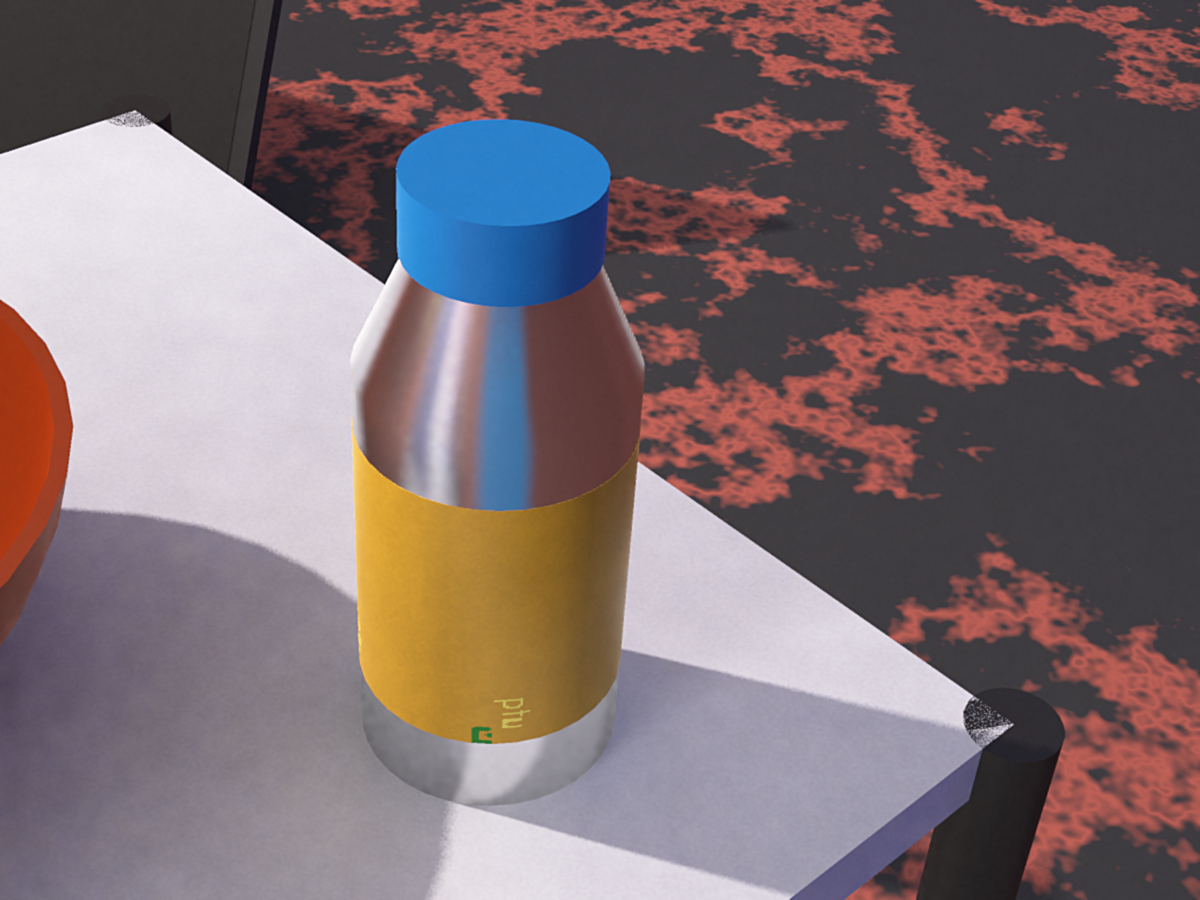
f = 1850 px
[request] Camera-to-bottle @ (x=494, y=468) range, in cm?
[reply] 26.4 centimeters
[request] distance from the bottle @ (x=494, y=468) to the surface at (x=580, y=871), in cm?
[reply] 7.5 centimeters
[request] What is the distance between the camera and the surface at (x=102, y=15), in cm?
[reply] 83.9 centimeters
[request] How far off is the surface at (x=141, y=90) from whoever took this picture, in cm?
[reply] 83.9 centimeters
[request] How far is the surface at (x=708, y=767) from me, looking through this camera, in cm?
[reply] 31.8 centimeters
[request] Tell me the distance from the viewpoint to the surface at (x=696, y=406). In cm, please.
[reply] 80.6 centimeters
[request] which is nearer, the surface at (x=602, y=581) or the surface at (x=96, y=77)
[reply] the surface at (x=602, y=581)
